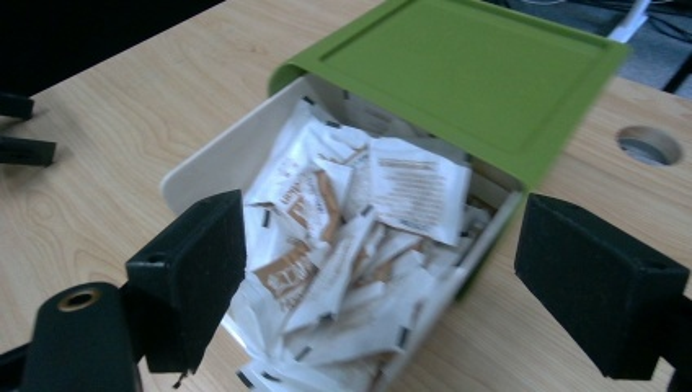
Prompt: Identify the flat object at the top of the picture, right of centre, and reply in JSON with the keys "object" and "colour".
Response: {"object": "open box lid", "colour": "green"}

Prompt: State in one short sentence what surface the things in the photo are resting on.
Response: They are resting on a light wood-grain tabletop.

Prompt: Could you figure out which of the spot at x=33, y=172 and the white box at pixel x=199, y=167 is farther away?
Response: The spot at x=33, y=172

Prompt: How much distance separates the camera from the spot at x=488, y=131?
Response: 6.0 inches

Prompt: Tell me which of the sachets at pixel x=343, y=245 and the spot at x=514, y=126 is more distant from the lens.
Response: The sachets at pixel x=343, y=245

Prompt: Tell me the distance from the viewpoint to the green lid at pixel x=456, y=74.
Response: 7.2 inches

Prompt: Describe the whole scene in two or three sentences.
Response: An open white box with a green lid sits on a light wood-grain table, filled with many small white sachets, some with brown printing. Two black gripper fingers reach in from the left and right sides of the view. A round hole in the tabletop is visible at the right, with some cables in the background at the top right.

